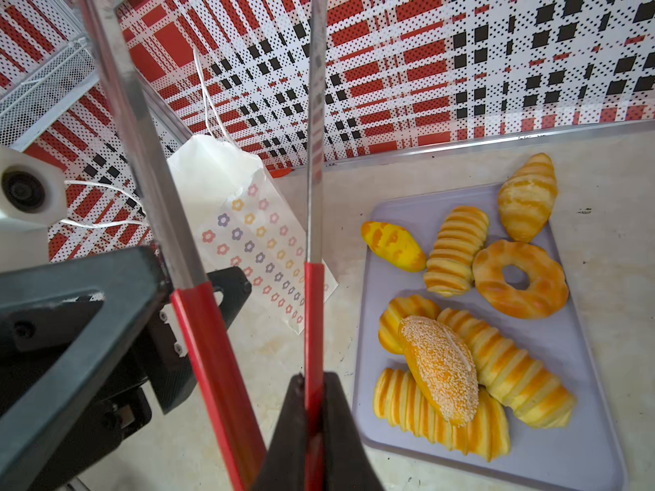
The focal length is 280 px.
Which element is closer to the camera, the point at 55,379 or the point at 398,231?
the point at 55,379

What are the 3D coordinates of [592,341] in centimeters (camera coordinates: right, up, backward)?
(30.3, -10.3, -33.3)

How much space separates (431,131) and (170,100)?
2.134ft

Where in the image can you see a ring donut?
[520, 278]

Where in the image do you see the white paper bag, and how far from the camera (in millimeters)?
[240,203], 306 millimeters

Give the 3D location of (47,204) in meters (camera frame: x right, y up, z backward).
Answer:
(-0.144, 0.020, -0.134)

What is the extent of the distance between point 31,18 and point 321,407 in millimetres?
827

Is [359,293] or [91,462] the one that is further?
[359,293]

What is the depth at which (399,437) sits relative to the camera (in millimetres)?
353

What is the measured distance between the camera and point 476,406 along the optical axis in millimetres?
289

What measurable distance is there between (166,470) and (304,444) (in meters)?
0.555

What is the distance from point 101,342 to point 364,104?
62.2 centimetres

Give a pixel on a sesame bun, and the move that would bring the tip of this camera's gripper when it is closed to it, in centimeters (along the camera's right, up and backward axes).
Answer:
(437, 369), offset (11.8, -7.0, -19.5)

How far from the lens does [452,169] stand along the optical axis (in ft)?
1.763

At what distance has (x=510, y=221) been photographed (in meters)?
0.406

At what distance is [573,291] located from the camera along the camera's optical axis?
36.5cm

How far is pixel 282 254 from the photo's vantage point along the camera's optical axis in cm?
37.7

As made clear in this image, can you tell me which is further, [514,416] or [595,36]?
[595,36]

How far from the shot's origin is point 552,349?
339mm

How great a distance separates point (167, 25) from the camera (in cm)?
53.2

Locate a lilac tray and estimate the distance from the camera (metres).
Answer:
[580, 450], 0.291 metres
